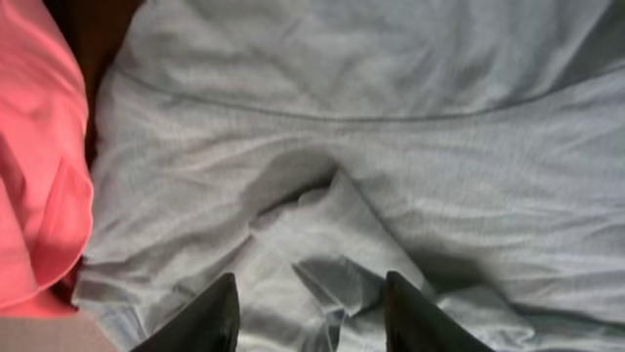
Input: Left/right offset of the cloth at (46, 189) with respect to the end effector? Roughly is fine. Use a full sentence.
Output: To be in line with the cloth at (46, 189), the fingertips should slide 125 millimetres left.
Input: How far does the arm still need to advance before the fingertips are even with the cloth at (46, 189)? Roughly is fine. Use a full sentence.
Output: The gripper's remaining advance to be level with the cloth at (46, 189) is 59 millimetres.
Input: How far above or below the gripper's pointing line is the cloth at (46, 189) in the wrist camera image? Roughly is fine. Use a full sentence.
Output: In the tool frame, the up-or-down offset from the tool line to the cloth at (46, 189) is 2 millimetres up.
